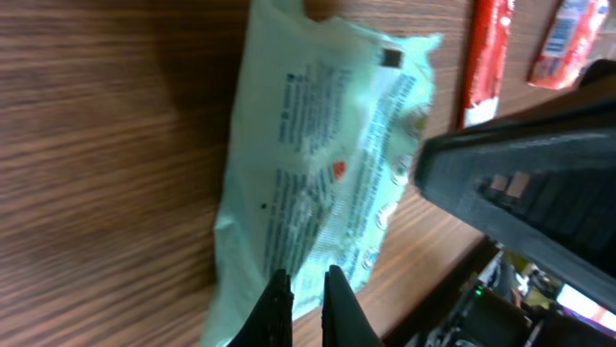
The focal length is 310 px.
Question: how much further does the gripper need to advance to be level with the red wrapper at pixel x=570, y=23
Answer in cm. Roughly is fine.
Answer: ~22 centimetres

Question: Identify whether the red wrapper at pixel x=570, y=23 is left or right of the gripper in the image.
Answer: right

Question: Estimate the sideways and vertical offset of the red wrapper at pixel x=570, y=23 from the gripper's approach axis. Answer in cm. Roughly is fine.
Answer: right 22 centimetres, up 7 centimetres

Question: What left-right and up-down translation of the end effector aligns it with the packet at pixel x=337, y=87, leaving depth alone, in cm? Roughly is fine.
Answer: right 1 centimetre and up 6 centimetres

